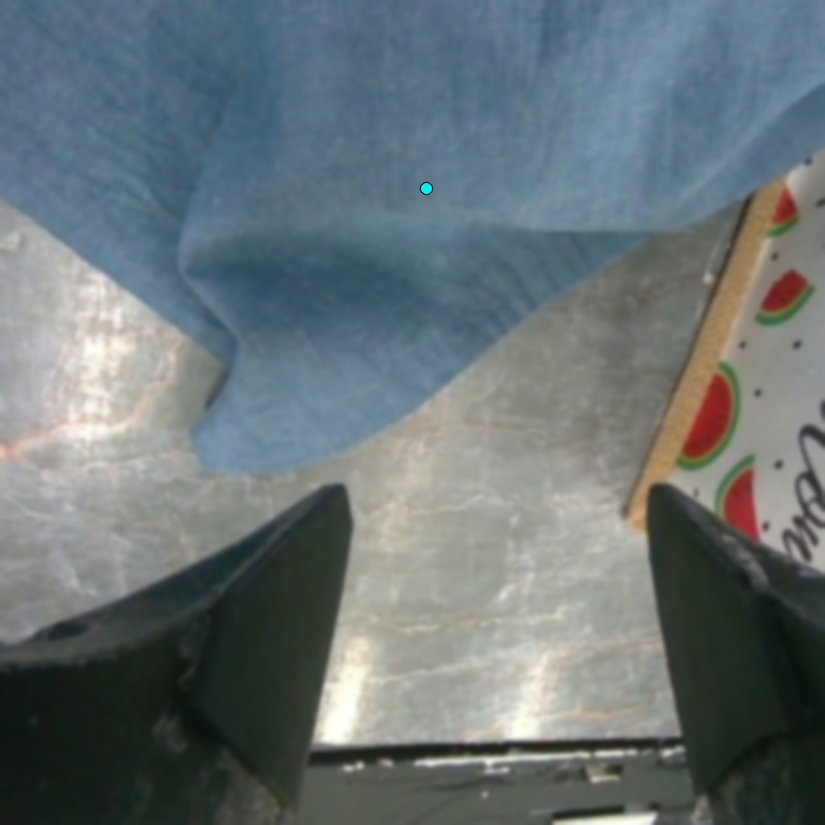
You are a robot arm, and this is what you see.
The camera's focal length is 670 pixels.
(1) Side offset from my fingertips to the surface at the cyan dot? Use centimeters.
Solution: 2 centimeters left.
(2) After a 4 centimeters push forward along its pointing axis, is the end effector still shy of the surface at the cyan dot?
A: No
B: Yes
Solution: B
